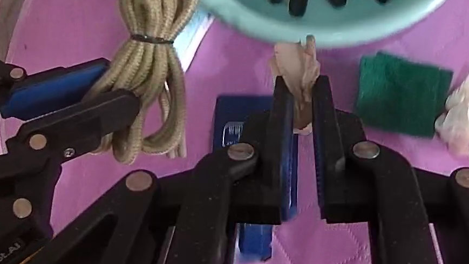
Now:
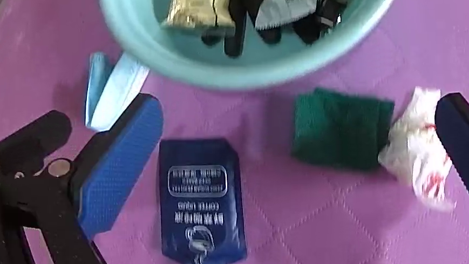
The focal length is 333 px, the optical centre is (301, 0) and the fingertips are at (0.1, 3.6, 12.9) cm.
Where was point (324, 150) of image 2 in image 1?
[385, 112]
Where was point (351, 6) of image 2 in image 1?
out of view
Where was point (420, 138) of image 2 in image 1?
out of view
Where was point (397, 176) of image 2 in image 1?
[449, 144]
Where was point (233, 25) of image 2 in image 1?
out of view
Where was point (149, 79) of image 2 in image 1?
[211, 31]
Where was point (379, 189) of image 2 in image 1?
[431, 155]
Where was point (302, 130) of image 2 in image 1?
[366, 91]
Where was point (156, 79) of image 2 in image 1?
[224, 30]
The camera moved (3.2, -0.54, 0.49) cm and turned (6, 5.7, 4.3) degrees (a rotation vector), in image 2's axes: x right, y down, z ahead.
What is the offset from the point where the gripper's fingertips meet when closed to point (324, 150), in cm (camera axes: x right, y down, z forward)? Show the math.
Match in image 1: (385, 112)
Lens distortion: too large to triangulate
Depth by eye: about 24.7 cm
Right of the camera: about 1.8 cm
Down from the camera: about 12.1 cm
From the fingertips = (right, down, depth) - fingertips = (1.8, 12.1, 24.7) - (0.1, 3.6, 12.9) = (1.7, 8.5, 11.8) cm
If I closed now, would that point be between the fingertips? no
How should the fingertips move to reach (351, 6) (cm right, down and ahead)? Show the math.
Match in image 1: out of view, so can't triangulate
Depth by eye: about 29.5 cm
Right of the camera = (x - centre x) * depth / focal length = (351 - 301) * 29.5 / 333 = 4.4 cm
Down from the camera = (y - centre y) * depth / focal length = (6 - 0) * 29.5 / 333 = 0.5 cm
From the fingertips = (right, down, depth) - fingertips = (4.4, 0.5, 29.5) - (0.1, 3.6, 12.9) = (4.3, -3.1, 16.6) cm
If I closed now, would that point be between the fingertips? no
